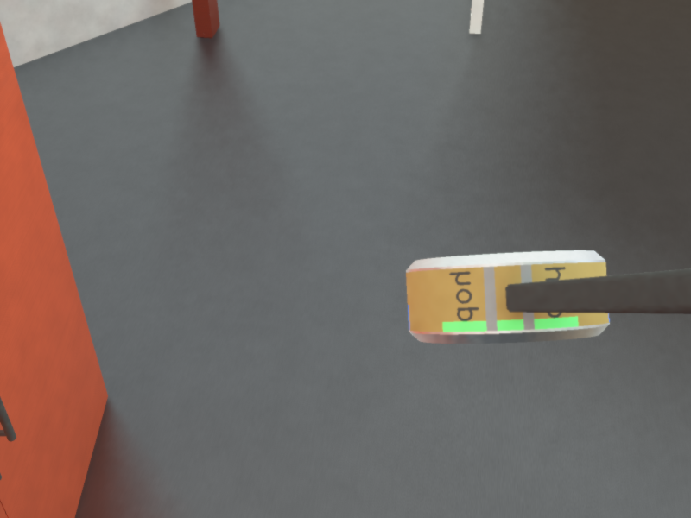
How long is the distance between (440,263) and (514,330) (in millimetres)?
40

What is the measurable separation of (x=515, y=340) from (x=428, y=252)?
157.8cm

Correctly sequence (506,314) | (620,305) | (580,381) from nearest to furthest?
(620,305)
(506,314)
(580,381)

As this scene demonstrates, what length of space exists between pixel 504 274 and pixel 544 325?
24 mm

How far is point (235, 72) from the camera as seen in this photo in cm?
258.0

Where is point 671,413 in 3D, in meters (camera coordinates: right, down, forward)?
(0.594, 0.282, 1.536)

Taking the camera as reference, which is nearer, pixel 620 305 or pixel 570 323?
pixel 620 305

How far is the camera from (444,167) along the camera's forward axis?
7.105ft

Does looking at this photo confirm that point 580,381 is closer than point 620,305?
No

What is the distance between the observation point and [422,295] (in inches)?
13.68

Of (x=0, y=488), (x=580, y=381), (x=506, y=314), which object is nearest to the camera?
(x=506, y=314)

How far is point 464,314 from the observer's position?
33.1cm

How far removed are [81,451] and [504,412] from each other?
2.452 ft

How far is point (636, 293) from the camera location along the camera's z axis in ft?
0.950

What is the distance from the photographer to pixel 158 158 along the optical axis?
2212 mm

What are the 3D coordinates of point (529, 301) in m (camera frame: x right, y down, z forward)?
(0.068, 0.016, 0.313)

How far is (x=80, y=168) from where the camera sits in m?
2.178

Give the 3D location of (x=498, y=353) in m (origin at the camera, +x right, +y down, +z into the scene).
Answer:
(0.301, 0.186, 1.657)

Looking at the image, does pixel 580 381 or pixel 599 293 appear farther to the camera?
pixel 580 381

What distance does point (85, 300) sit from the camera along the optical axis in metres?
1.791

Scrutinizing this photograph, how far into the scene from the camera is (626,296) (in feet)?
0.957

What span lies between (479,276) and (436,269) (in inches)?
0.77

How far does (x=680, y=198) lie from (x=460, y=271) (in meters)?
1.888
